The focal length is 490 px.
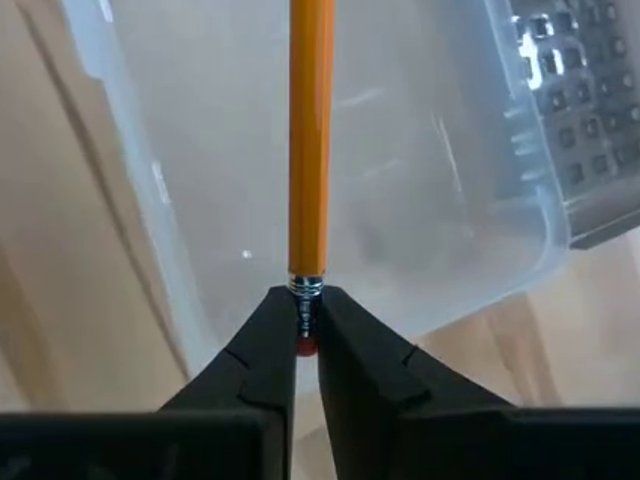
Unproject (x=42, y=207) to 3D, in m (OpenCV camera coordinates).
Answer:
(-0.082, -0.009, 0.136)

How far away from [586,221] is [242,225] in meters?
0.15

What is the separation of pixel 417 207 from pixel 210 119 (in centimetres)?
8.5

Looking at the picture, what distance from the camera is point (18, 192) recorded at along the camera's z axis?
0.437 feet

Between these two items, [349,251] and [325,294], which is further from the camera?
[349,251]

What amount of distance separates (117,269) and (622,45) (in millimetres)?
248

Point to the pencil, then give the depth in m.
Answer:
(311, 113), 0.077 m

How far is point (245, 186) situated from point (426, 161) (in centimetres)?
7.5

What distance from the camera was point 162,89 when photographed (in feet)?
0.50

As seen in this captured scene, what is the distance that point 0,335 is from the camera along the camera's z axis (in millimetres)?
130

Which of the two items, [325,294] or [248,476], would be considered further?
[325,294]

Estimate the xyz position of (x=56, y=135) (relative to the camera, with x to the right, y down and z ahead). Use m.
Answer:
(-0.079, -0.031, 0.138)

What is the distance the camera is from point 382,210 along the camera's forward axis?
0.607ft

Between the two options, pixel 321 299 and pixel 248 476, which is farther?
pixel 321 299

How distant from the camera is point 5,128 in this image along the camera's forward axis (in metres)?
0.13

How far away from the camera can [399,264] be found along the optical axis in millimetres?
187

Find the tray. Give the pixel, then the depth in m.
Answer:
[421,188], 0.193 m

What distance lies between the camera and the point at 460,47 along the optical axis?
0.642 feet

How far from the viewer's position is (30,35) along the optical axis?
0.14 metres
